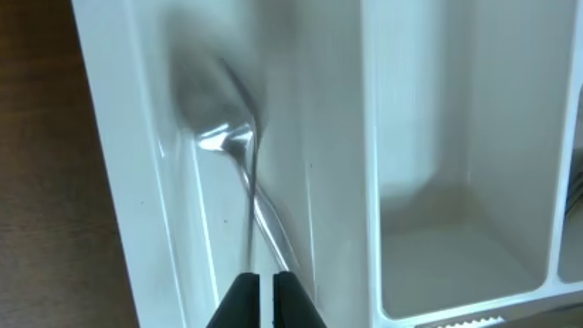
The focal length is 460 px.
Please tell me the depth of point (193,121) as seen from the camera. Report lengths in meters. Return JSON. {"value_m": 0.195}
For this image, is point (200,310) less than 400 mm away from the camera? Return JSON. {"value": true}
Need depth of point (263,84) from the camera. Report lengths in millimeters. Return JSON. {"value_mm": 199}
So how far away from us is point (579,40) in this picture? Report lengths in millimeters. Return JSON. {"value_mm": 168}
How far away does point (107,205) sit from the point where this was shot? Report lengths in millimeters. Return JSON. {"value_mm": 208}
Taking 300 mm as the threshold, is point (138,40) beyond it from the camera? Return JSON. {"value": false}
